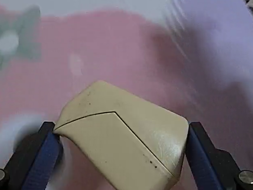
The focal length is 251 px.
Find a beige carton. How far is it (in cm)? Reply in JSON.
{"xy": [128, 138], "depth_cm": 10.3}
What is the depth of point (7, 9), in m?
0.228
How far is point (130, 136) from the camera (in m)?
0.104
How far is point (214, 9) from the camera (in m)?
0.227
